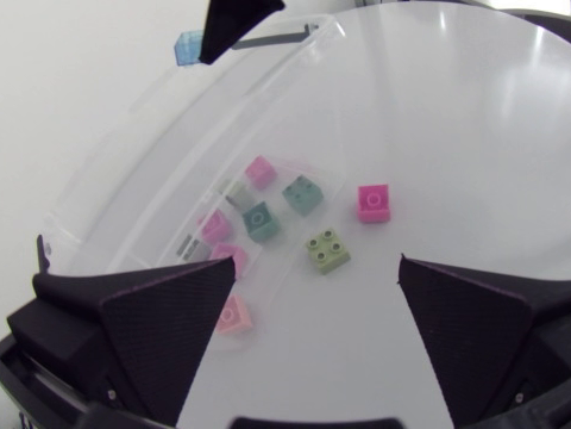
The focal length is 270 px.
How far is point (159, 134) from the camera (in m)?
0.523
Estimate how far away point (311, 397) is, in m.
0.184
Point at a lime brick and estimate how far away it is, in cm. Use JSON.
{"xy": [328, 252], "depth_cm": 24.2}
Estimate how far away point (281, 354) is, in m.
0.213
